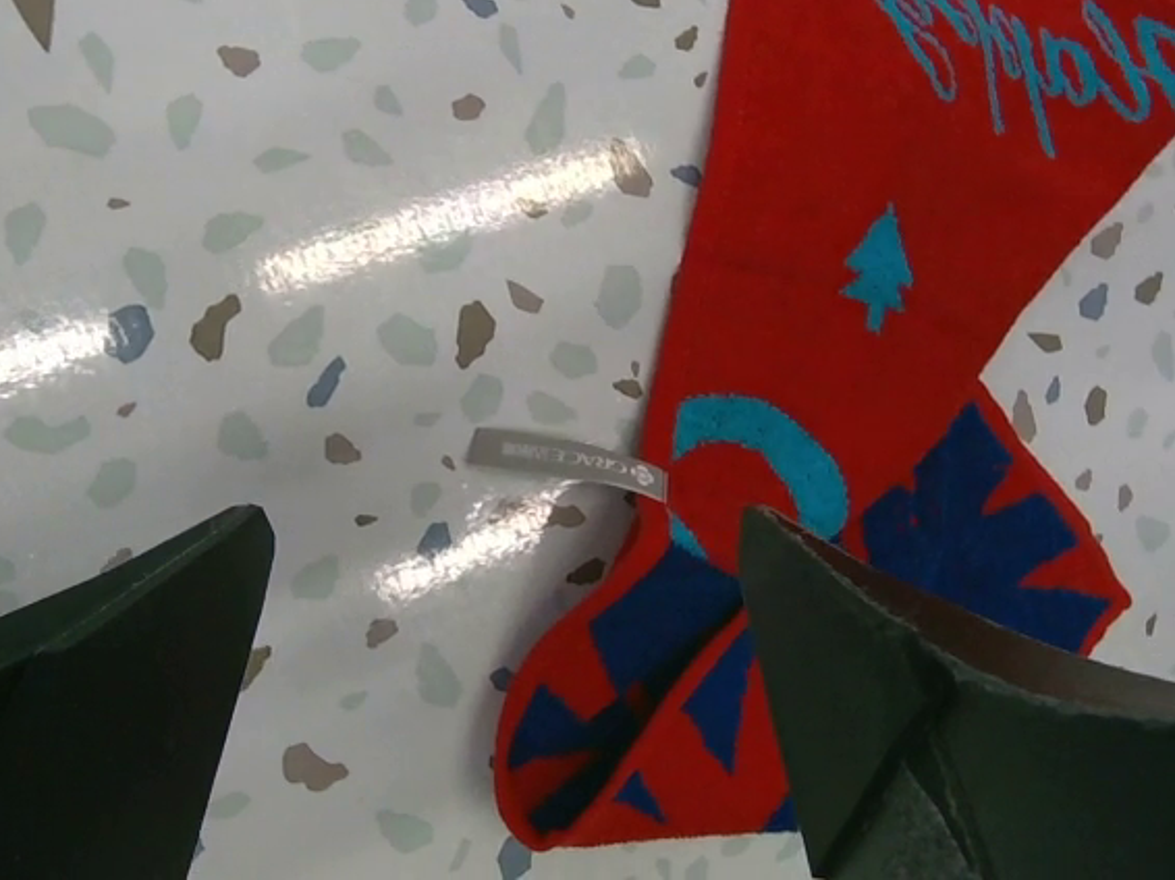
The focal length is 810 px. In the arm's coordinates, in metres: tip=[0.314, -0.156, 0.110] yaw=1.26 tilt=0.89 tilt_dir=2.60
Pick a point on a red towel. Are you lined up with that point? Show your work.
Red towel: pixel (906, 235)
Spot straight below the gripper: (421, 473)
Error right in the image ≈ 0.160 m
Error up in the image ≈ 0.080 m
Image right, in the arm's axes = (cos(yaw), sin(yaw)) = (cos(1.26), sin(1.26)) = (0.306, 0.952)
Image up, in the arm's axes = (-sin(yaw), cos(yaw)) = (-0.952, 0.306)
Move = error right × image right + error up × image up = 0.160 × (0.306, 0.952) + 0.080 × (-0.952, 0.306) = (-0.027, 0.177) m
New position = tip + move = (0.314, -0.156) + (-0.027, 0.177) = (0.287, 0.021) m
Distance to move = √((-0.027)² + 0.177²) = 0.179 m
Lined up (within 0.02 m)? 0.179 ≥ 0.02, so no
